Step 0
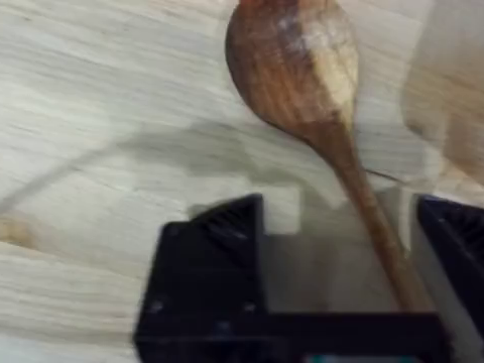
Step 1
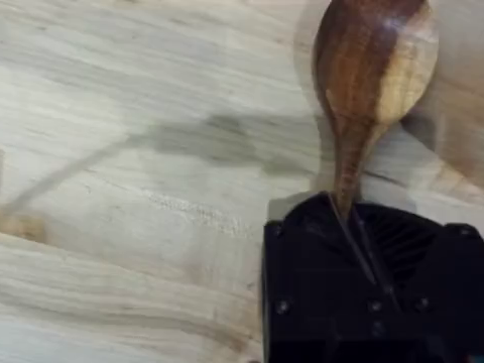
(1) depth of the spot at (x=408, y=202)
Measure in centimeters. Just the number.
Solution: 21.8
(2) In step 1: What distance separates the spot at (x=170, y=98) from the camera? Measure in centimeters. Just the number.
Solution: 21.6
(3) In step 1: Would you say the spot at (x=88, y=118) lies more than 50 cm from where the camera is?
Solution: No
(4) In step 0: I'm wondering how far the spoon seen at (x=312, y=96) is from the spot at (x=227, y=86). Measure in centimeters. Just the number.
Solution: 4.8
